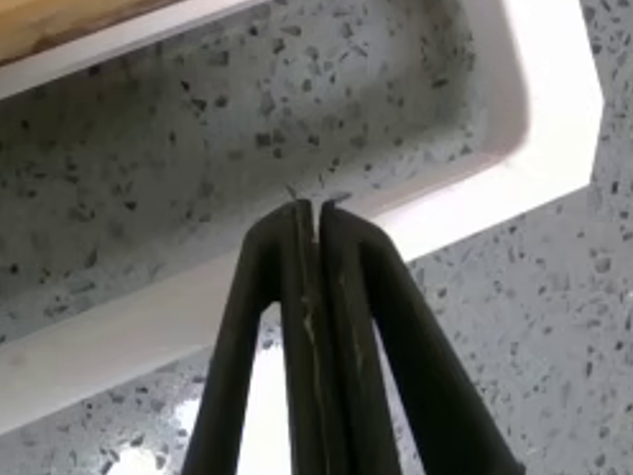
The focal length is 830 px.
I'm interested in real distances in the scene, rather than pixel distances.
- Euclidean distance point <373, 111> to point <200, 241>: 4.9 cm
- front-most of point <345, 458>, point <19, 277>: point <345, 458>
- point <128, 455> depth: 18.4 cm
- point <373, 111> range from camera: 19.1 cm
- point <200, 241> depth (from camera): 18.2 cm
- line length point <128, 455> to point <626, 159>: 14.0 cm
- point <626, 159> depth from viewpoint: 21.1 cm
